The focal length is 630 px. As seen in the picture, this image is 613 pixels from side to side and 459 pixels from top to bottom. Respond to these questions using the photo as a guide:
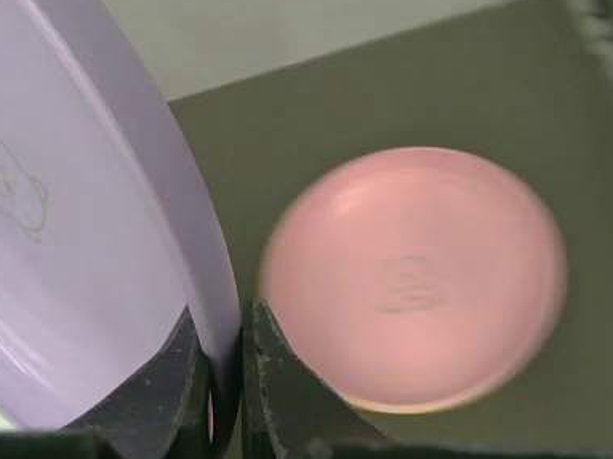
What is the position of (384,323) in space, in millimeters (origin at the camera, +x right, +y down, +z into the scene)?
(55, 67, 454)

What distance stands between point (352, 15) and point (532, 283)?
280mm

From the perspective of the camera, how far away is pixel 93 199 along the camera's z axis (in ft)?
0.480

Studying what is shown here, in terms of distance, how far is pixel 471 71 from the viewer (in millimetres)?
559

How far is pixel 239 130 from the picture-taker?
592 millimetres

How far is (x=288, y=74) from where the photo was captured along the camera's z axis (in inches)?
24.04

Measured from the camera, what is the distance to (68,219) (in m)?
0.160

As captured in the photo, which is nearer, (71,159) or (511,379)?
(71,159)

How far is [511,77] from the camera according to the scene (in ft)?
1.789

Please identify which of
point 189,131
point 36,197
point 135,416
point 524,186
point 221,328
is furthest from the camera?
point 189,131

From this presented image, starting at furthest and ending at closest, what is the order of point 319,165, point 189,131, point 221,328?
point 189,131 > point 319,165 > point 221,328

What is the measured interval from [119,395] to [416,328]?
37.7 cm

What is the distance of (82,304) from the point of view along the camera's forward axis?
0.600 ft

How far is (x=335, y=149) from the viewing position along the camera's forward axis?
554 millimetres

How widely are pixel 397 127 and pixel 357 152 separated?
4.1cm

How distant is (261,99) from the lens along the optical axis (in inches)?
23.76

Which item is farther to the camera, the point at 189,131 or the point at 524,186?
the point at 189,131

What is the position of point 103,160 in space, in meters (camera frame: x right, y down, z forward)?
(-0.044, -0.015, 0.134)

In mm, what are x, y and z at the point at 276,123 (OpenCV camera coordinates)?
(-29, -98, 585)

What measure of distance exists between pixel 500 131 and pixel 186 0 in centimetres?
28.4

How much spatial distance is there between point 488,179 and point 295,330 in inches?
7.13

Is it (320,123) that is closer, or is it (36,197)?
(36,197)

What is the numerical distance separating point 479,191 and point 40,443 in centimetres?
46.9
